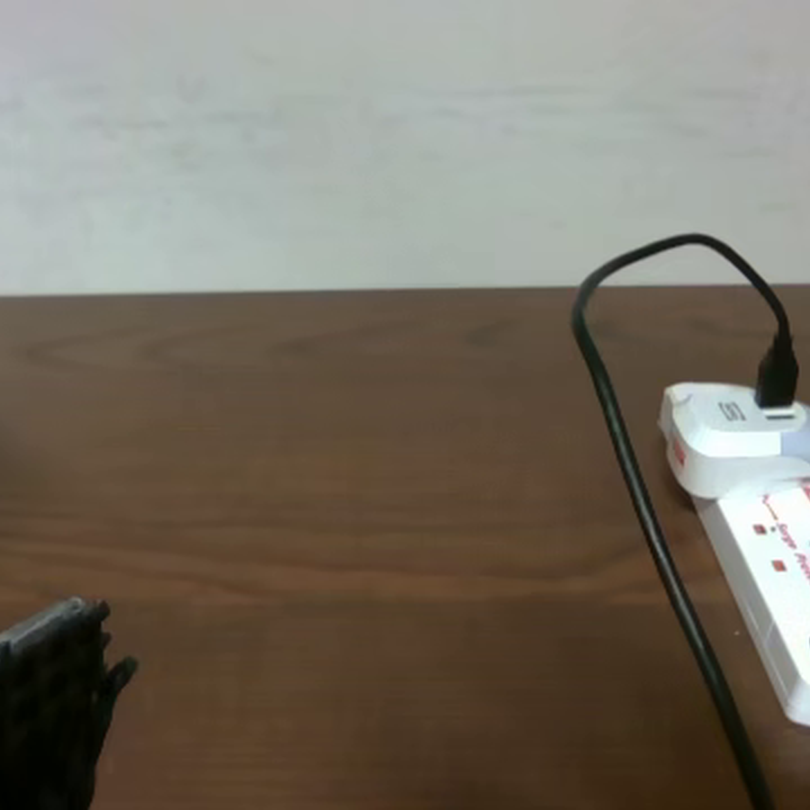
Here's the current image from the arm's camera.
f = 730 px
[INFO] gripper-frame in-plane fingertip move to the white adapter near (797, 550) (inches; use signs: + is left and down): [-5.7, 4.4]
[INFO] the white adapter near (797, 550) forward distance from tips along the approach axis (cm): 18.1
